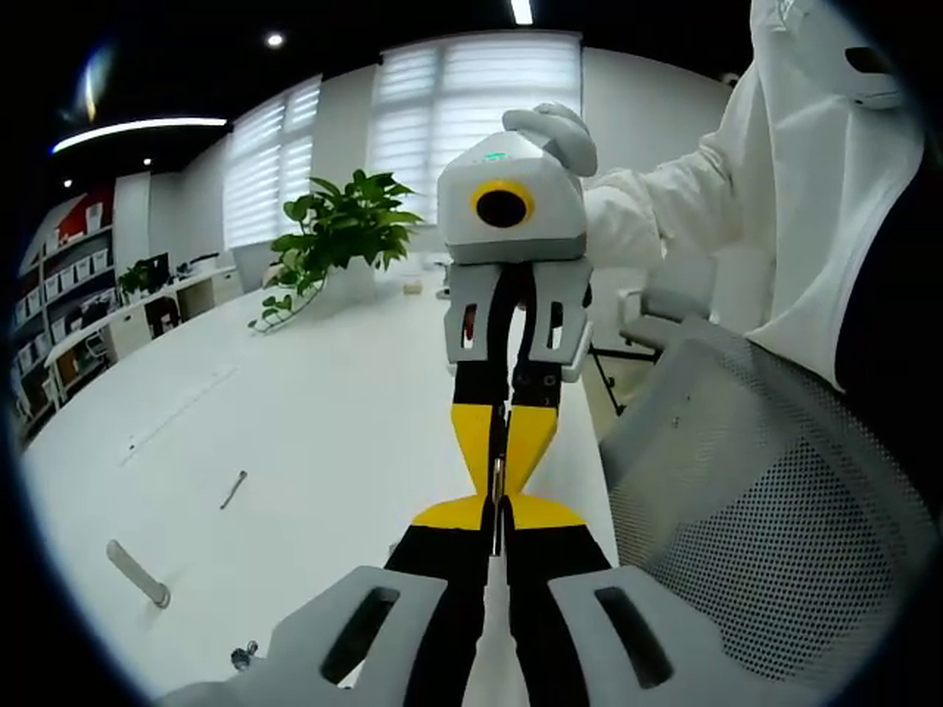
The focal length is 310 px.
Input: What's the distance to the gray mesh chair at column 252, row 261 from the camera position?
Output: 47.1 inches
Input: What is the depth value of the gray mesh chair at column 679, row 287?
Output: 65.9 inches
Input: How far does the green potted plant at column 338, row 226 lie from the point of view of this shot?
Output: 23.3 inches
